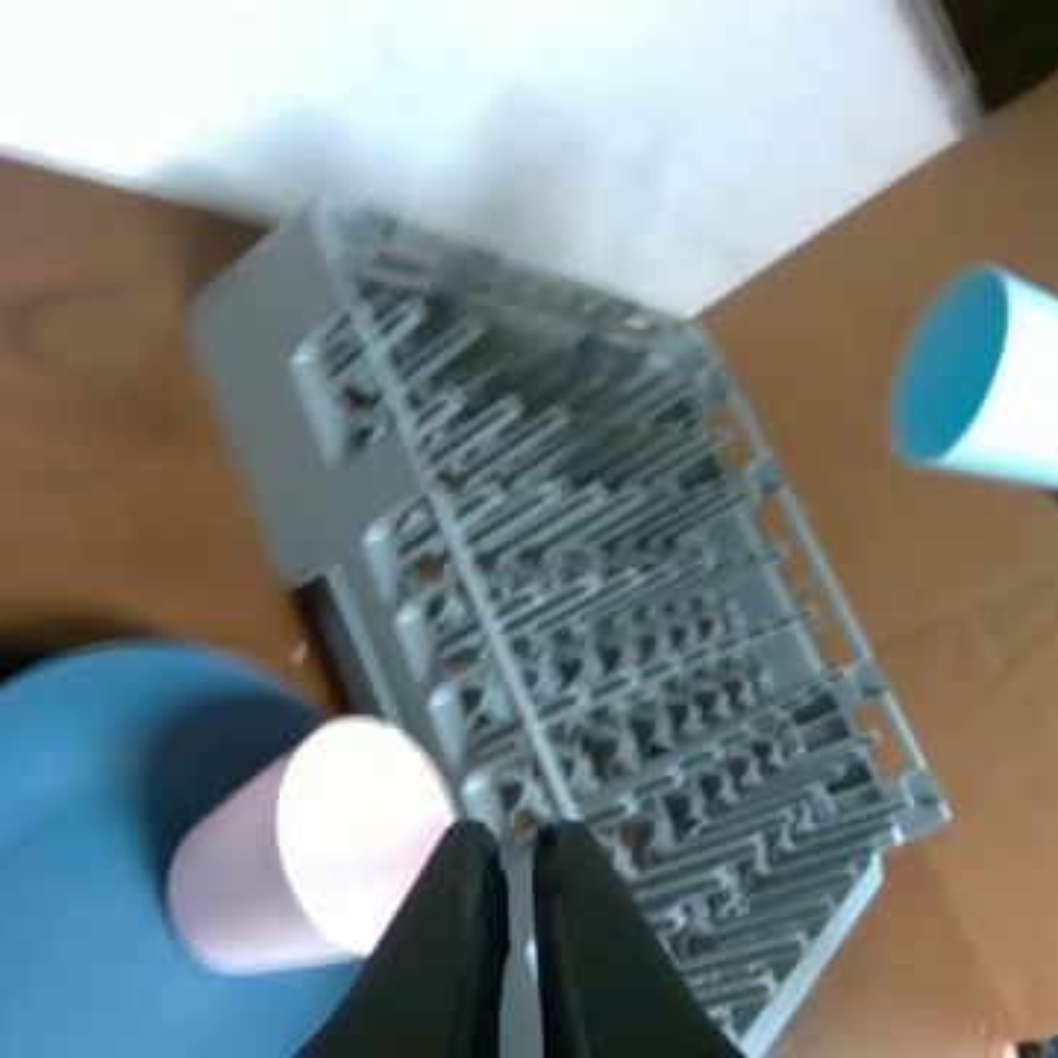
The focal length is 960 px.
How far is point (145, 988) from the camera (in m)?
0.320
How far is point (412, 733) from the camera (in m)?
0.420
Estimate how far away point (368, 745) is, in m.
0.332
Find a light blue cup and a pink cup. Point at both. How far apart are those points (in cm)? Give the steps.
Light blue cup: pixel (1015, 368), depth: about 33.2 cm
Pink cup: pixel (301, 856), depth: about 29.0 cm
Gap in the image plane: about 28.6 cm
Depth gap = 33.2 - 29.0 = 4.2 cm
Total distance = sqrt(gap in the image plane^2 + depth gap^2) = sqrt(28.6^2 + 4.2^2) = 28.9 cm
